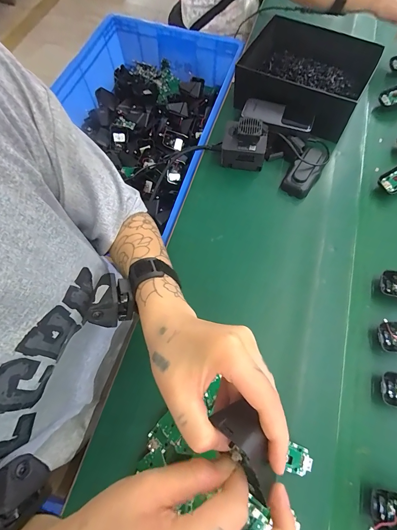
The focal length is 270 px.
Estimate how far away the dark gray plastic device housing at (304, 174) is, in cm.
48.8
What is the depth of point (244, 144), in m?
0.47
